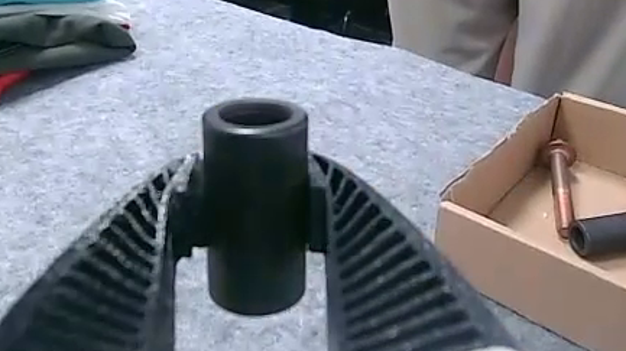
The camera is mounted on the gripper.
**depth from camera for the black sleeve at column 255, row 207
(in metres)**
About 0.124 m.

**I need the length of the black sleeve at column 255, row 207. (in metres)**
About 0.044 m.

**is the black sleeve at column 255, row 207 thinner than 0.01 m across
(Y/N)**
N.

